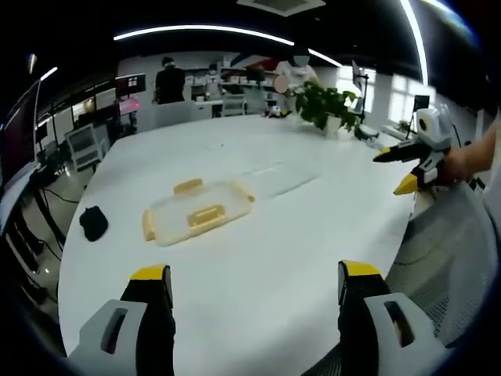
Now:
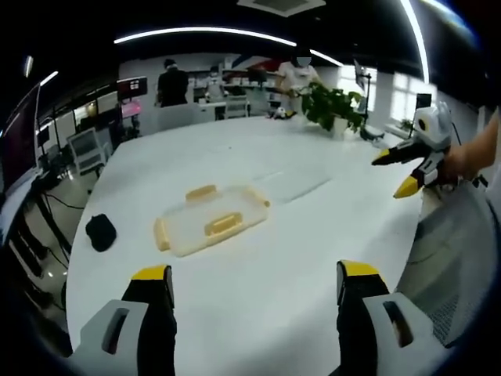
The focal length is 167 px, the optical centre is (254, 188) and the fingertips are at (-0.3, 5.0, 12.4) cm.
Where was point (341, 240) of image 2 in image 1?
[331, 236]
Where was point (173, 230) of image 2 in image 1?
[160, 221]
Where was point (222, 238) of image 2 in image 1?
[205, 229]
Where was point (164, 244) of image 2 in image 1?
[150, 234]
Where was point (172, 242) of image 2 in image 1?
[158, 232]
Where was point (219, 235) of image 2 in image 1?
[202, 226]
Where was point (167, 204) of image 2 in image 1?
[156, 196]
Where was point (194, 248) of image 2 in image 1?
[178, 239]
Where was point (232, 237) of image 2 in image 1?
[214, 229]
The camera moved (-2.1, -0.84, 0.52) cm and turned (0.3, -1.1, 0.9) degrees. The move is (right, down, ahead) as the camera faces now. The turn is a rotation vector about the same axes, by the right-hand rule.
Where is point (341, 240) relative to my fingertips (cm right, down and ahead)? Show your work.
Match in image 1: (331, 236)
Lens distortion: too large to triangulate
Estimated depth ≈ 23.2 cm
Right of the camera ≈ 14.0 cm
Down from the camera ≈ 8.3 cm
Offset = (right, down, depth) - fingertips = (14.0, 8.3, 23.2) - (-0.3, 5.0, 12.4) = (14.3, 3.3, 10.8) cm
Is that point where the fingertips would close? no
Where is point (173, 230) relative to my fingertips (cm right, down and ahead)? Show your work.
Match in image 1: (160, 221)
Lens distortion: too large to triangulate
Estimated depth ≈ 24.6 cm
Right of the camera ≈ -13.4 cm
Down from the camera ≈ 6.9 cm
Offset = (right, down, depth) - fingertips = (-13.4, 6.9, 24.6) - (-0.3, 5.0, 12.4) = (-13.1, 1.9, 12.2) cm
Is that point where the fingertips would close? no
